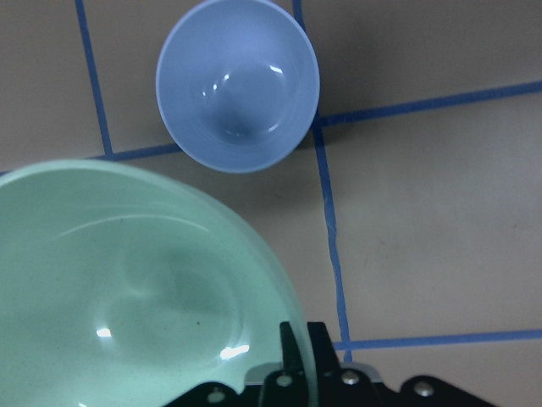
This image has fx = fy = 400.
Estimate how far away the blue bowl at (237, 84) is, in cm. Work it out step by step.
Actual size ≈ 14.2 cm
Edges: (156, 86), (319, 86)
Apparent size = 319 − 156 = 163 px
Distance = focal length × actual size / apparent size = 400 × 14.2 / 163 = 34.8 cm
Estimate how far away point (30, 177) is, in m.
0.154
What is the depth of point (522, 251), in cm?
37.7
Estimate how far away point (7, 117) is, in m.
0.456
